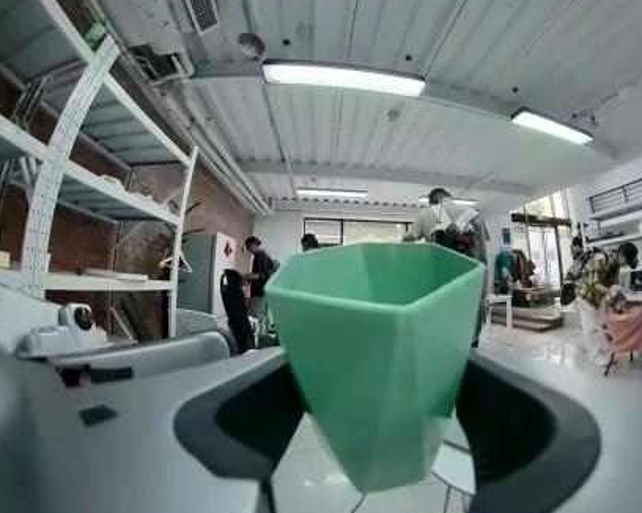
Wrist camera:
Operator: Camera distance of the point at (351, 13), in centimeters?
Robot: About 122.5 centimeters from the camera.
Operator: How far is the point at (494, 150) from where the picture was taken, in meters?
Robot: 2.635 meters from the camera.
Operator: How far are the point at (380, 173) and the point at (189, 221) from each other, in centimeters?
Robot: roughly 291.0 centimeters
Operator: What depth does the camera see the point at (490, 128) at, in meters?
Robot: 2.195 meters, roughly.
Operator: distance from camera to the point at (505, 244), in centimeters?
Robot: Maybe 490.1 centimeters.
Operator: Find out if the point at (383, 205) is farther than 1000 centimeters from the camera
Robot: Nope.
